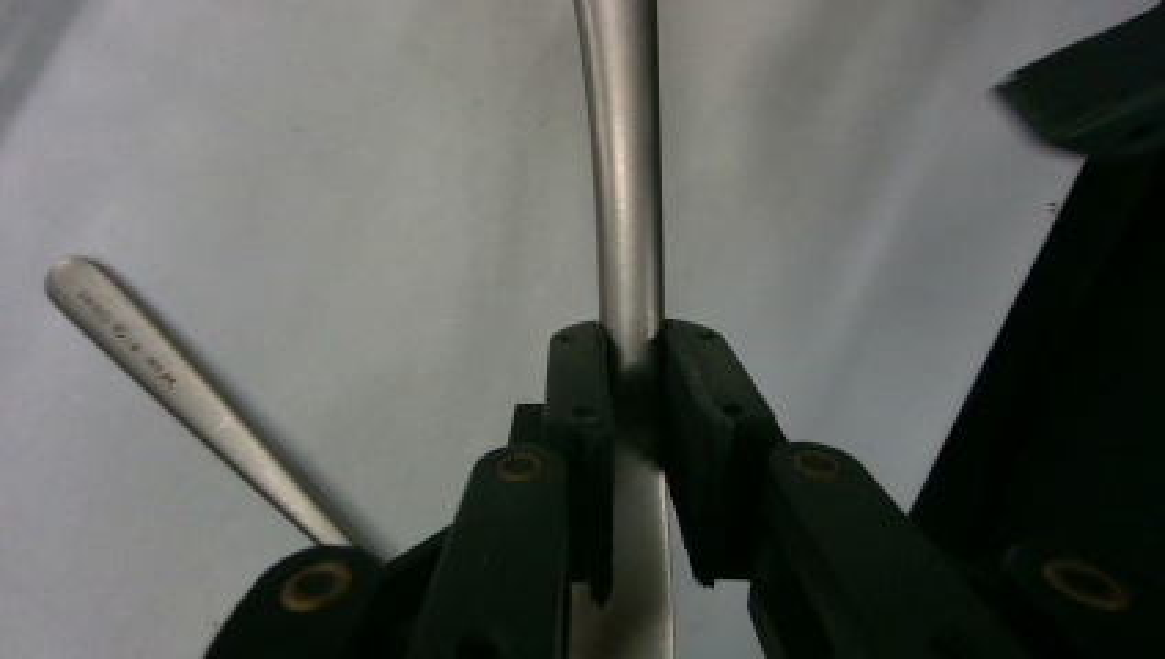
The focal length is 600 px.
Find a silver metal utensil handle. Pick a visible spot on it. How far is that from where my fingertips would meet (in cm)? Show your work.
Where the fingertips would meet: pixel (632, 369), depth ≈ 11.4 cm
Silver metal utensil handle: pixel (86, 295), depth ≈ 13.6 cm
Forward = object depth - fingertip depth = 13.6 - 11.4 = 2.2 cm
Right of the fingertips ≈ -12.4 cm
Down from the fingertips ≈ -1.6 cm
Total distance = √(forward² + right² + down²) = √(2.2² + (-12.4)² + (-1.6)²) = 12.7 cm
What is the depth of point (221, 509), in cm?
13.8
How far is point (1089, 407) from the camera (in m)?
0.157
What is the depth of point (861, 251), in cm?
15.2
